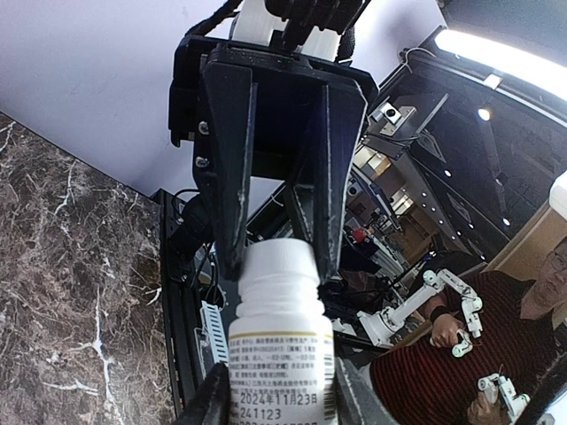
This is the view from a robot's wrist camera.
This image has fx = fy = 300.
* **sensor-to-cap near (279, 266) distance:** 9 centimetres
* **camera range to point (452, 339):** 77 centimetres
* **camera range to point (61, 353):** 28 centimetres
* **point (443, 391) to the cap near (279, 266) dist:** 100 centimetres
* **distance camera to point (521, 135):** 286 centimetres
